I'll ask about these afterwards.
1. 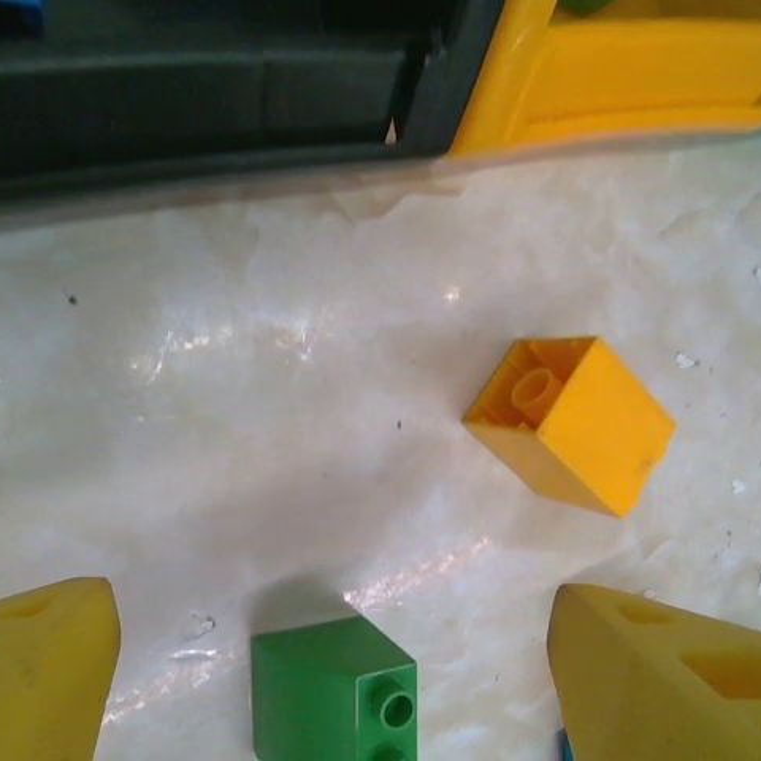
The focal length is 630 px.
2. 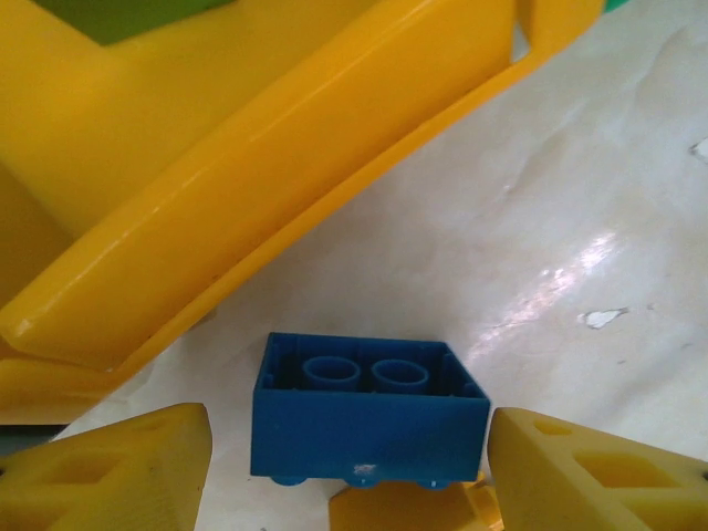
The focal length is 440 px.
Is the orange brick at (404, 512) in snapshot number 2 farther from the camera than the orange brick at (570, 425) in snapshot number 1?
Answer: No.
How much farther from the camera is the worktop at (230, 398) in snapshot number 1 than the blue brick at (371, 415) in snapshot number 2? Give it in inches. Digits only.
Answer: 2.7
